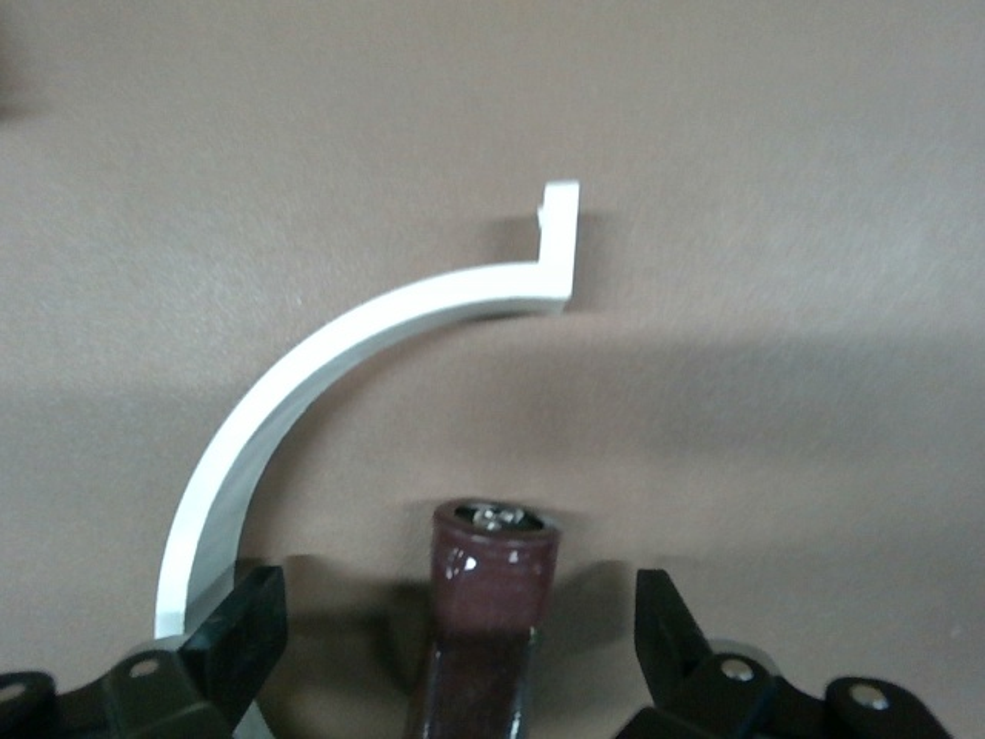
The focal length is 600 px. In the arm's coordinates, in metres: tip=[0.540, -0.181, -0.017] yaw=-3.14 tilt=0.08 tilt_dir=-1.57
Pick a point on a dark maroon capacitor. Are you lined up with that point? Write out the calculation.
Dark maroon capacitor: at (490, 575)
Where the gripper would land: (459, 601)
Error right in the picture: about 0.010 m
Error up in the picture: about 0.020 m
Picture right, in the arm's axes = (cos(yaw), sin(yaw)) = (cos(-3.14), sin(-3.14)) = (-1.000, -0.002)
Picture up, in the arm's axes = (-sin(yaw), cos(yaw)) = (0.002, -1.000)
Move = error right * picture right + error up * picture up = 0.010 * (-1.000, -0.002) + 0.020 * (0.002, -1.000) = (-0.010, -0.020) m
Goal = tip + move = (0.540, -0.181) + (-0.010, -0.020) = (0.530, -0.201) m
Length of the move = sqrt((-0.010)^2 + (-0.020)^2) = 0.022 m
Lined up (within 0.02 m)? 0.022 >= 0.02, so no
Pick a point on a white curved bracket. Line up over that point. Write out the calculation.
White curved bracket: at (331, 362)
Where the gripper would land: (459, 601)
Error right in the picture: about -0.024 m
Error up in the picture: about 0.066 m
Picture right, in the arm's axes = (cos(yaw), sin(yaw)) = (cos(-3.14), sin(-3.14)) = (-1.000, -0.002)
Picture up, in the arm's axes = (-sin(yaw), cos(yaw)) = (0.002, -1.000)
Move = error right * picture right + error up * picture up = -0.024 * (-1.000, -0.002) + 0.066 * (0.002, -1.000) = (0.024, -0.066) m
Goal = tip + move = (0.540, -0.181) + (0.024, -0.066) = (0.564, -0.247) m
Length of the move = sqrt(0.024^2 + (-0.066)^2) = 0.070 m
Lined up before the move (within 0.02 m)? 0.070 >= 0.02, so no
